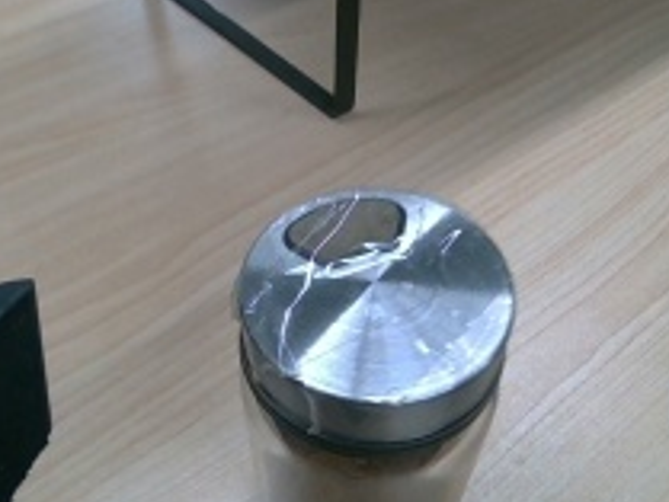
Operator: Relative to the camera, is the point at column 43, row 180 nearer than the point at column 94, row 423? Write 1 for yes and 0 for no.
Robot: 0
Operator: The point at column 436, row 62 from the point at column 100, row 497, distance? Use cm. Reply in plain English.
Robot: I get 35.7 cm.
Operator: What's the camera's distance to the point at column 436, row 62? Use cm. Reply in plain English.
Robot: It's roughly 49.0 cm from the lens.
Operator: Quick one: depth of the point at column 635, row 23? Use cm. Reply in plain English.
Robot: The camera is 52.6 cm from the point at column 635, row 23.
Operator: Find how much deeper the point at column 632, row 372 is than the point at column 100, row 497 in this image. Use cm. Reply in plain English.
Robot: Looks like 4.9 cm.
Operator: What depth does the camera see the point at column 196, row 103 at? Use cm. Reply in plain English.
Robot: Approximately 45.3 cm.
